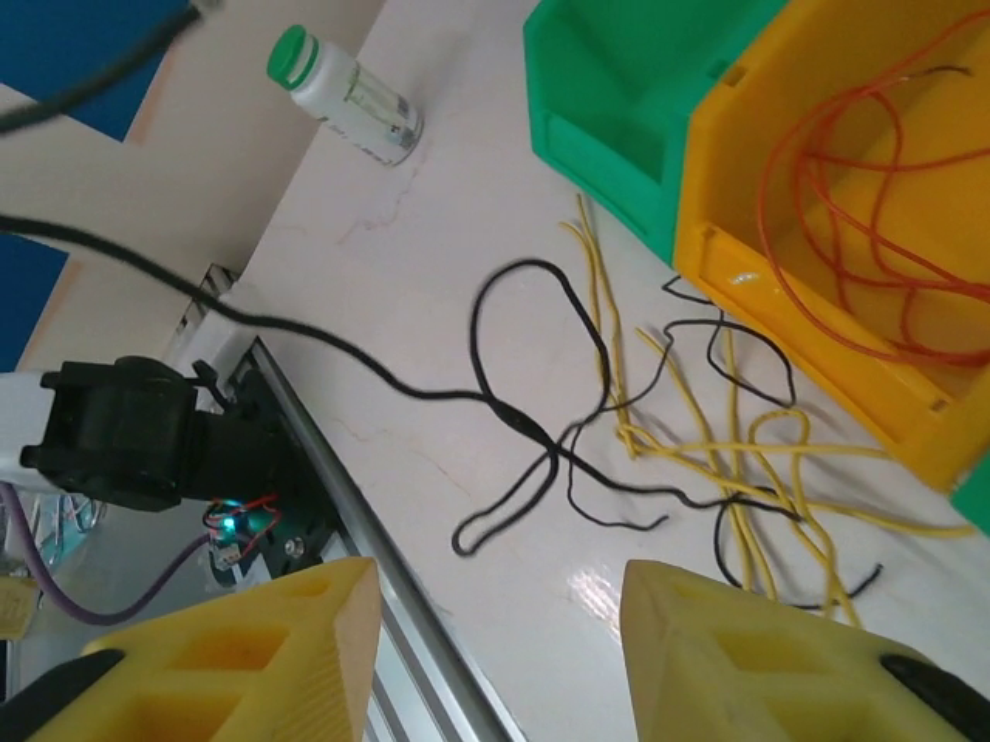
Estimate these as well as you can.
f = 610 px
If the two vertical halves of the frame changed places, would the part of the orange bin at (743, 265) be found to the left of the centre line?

yes

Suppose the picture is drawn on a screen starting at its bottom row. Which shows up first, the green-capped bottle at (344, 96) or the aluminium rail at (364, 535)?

the aluminium rail

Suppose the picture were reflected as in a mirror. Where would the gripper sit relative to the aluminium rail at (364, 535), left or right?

left

